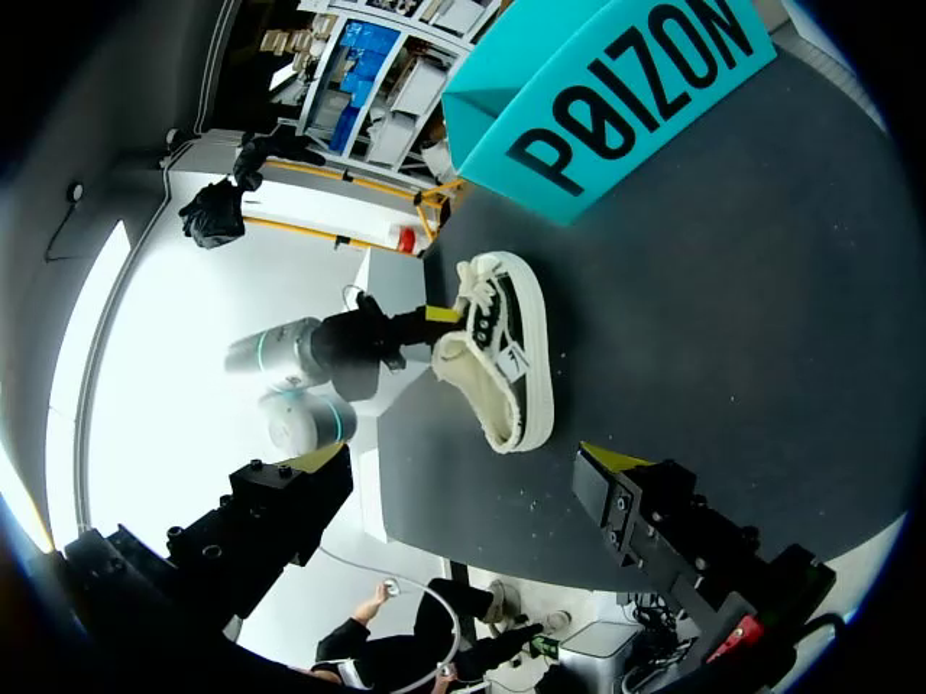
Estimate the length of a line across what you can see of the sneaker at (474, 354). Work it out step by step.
True span ≈ 13.5 cm
Opposite edges: (433, 358), (547, 348)
Span in the image = √((547 − 433)² + (358 − 348)²) = 114 px
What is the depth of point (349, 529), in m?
1.361
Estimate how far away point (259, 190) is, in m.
1.732
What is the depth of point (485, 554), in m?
0.370
